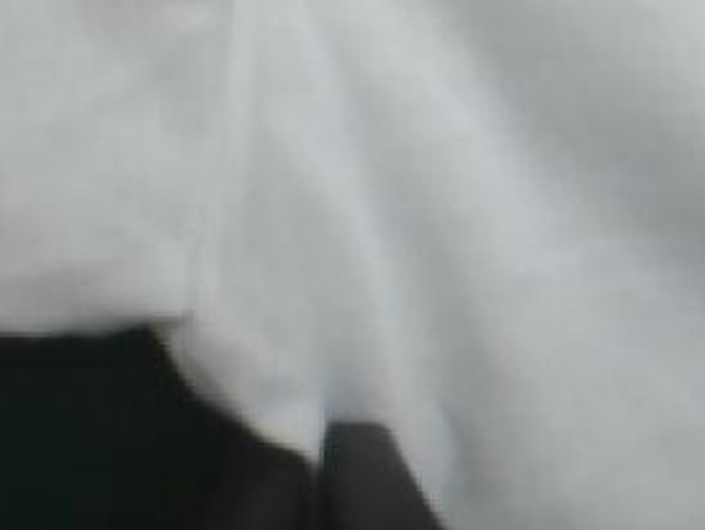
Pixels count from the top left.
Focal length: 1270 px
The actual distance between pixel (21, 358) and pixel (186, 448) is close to 1.8 cm.
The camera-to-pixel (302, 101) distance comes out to 11.8 cm.
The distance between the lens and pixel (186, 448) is 12.2 cm.
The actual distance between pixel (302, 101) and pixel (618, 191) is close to 3.2 cm.
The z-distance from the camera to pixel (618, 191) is 12.3 cm.
